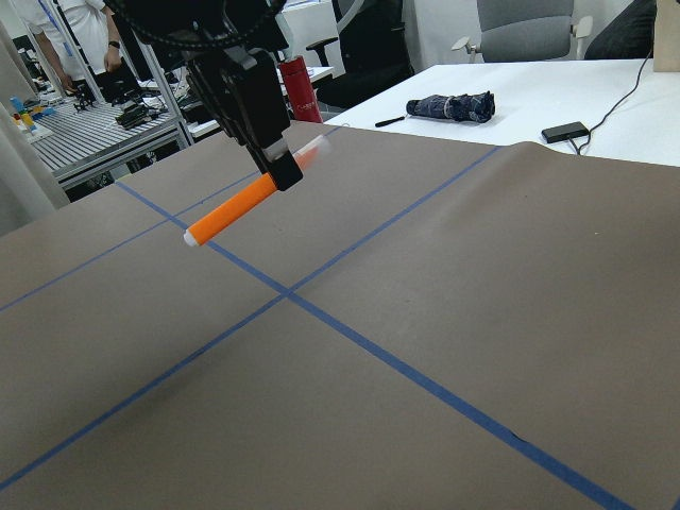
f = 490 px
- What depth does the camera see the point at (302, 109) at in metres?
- 1.223 m.
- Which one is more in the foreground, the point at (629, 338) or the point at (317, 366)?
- The point at (629, 338).
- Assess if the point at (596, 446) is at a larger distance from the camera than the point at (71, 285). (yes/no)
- No.
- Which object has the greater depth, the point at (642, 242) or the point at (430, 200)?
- The point at (430, 200).
